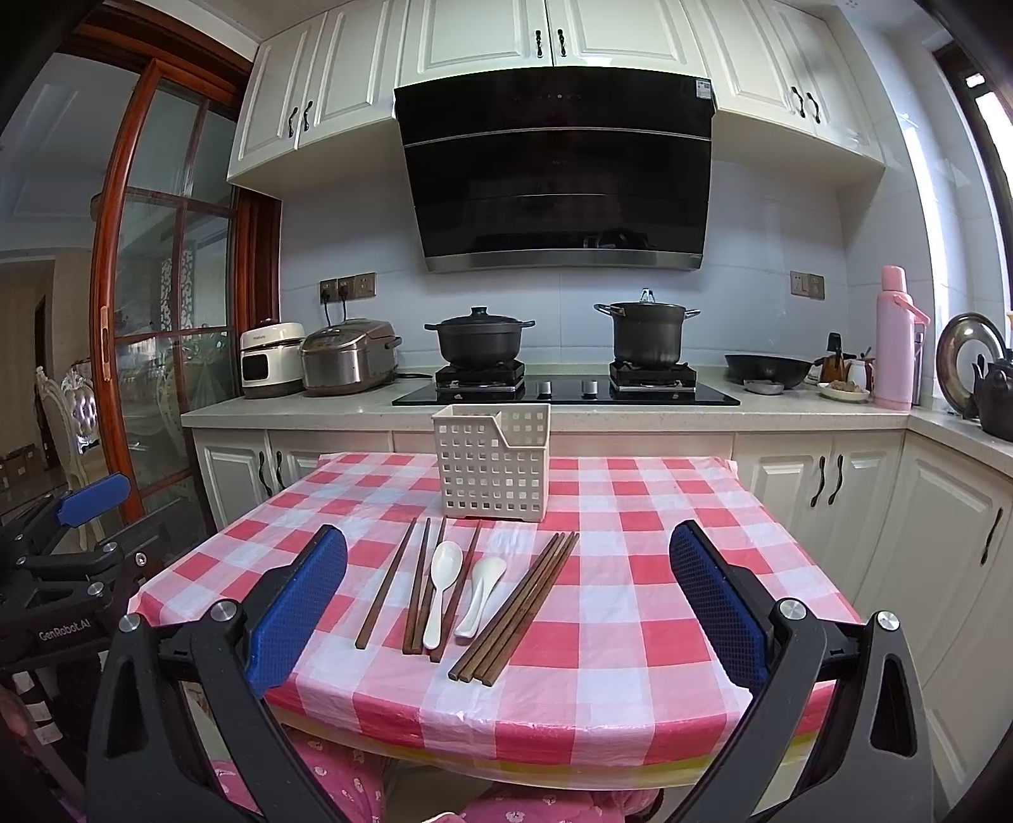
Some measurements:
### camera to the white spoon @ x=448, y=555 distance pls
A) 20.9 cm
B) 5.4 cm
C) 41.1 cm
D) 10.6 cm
C

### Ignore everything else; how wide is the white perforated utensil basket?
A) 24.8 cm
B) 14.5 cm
B

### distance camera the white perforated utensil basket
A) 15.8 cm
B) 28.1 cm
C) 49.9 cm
C

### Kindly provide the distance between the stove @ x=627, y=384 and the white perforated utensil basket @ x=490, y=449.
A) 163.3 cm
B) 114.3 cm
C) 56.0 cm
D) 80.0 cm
C

